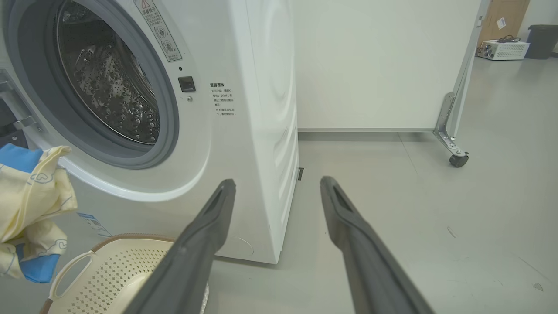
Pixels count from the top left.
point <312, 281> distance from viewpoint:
0.511 m.
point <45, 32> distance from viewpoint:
0.360 m.
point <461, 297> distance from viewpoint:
0.447 m.
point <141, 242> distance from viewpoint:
0.503 m.
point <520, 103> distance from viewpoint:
1.177 m.
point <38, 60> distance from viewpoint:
0.369 m.
